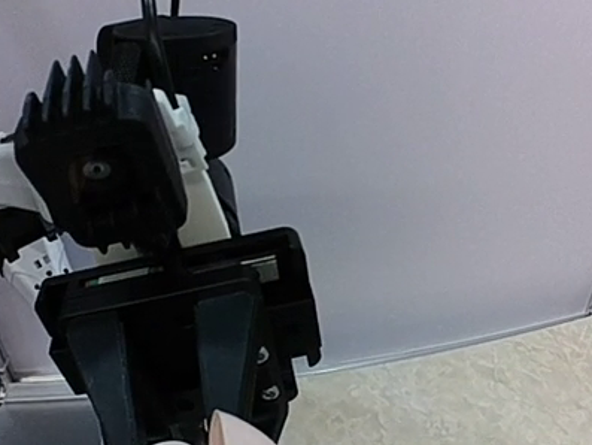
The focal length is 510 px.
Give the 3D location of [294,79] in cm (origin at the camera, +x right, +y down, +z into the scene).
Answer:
(-0.2, -15.6, 54.6)

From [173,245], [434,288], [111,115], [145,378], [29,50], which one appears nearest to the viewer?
[111,115]

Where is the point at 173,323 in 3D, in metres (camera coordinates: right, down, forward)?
(-0.041, 0.033, 0.165)

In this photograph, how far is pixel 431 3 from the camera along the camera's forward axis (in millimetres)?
533

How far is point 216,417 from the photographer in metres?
0.115

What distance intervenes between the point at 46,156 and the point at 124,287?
66mm

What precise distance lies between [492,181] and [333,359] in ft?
1.150

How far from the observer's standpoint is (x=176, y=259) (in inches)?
6.96

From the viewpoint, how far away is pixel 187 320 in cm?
16.6

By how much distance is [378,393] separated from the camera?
0.657 m

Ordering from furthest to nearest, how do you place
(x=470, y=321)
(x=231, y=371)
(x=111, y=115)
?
1. (x=470, y=321)
2. (x=231, y=371)
3. (x=111, y=115)

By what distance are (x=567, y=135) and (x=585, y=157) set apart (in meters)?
0.059

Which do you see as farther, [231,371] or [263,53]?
[263,53]

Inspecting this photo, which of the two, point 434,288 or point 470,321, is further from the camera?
point 470,321

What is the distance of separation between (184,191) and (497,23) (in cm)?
55.4

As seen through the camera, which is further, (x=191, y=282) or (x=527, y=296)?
(x=527, y=296)

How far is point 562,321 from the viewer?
79.8cm

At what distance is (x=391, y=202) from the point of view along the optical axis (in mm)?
645

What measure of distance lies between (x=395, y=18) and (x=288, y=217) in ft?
0.881

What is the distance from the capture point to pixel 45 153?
111 mm

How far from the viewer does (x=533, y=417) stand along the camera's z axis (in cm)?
59.9

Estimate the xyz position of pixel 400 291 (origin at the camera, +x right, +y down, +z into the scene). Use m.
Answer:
(0.150, 0.100, 0.718)

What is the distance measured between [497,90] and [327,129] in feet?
0.749
